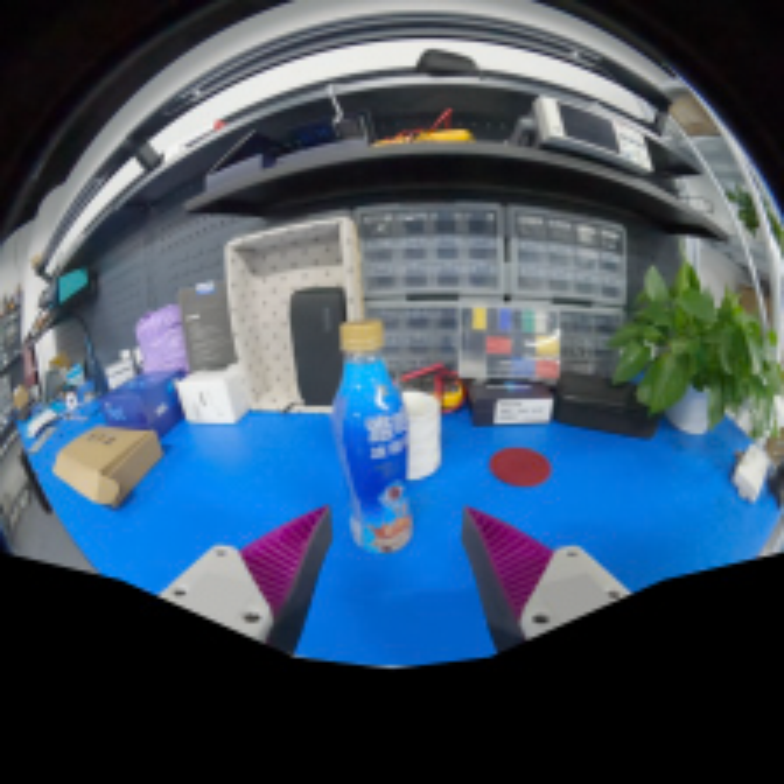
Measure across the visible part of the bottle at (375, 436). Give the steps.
Physical size ≈ 5.3 cm
Edge pixels: (337, 438), (407, 436)
Size in the image = √((407 − 337)² + (438 − 436)²) = 70 px
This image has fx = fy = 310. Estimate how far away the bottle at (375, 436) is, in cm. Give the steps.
Depth = focal length × physical size / size in the image = 310 × 5.3 / 70 = 23.5 cm
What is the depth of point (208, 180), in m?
0.414
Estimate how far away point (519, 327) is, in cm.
50.6
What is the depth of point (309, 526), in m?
0.122
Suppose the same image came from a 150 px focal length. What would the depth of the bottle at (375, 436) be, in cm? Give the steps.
Depth = focal length × physical size / size in the image = 150 × 5.3 / 70 = 11.4 cm
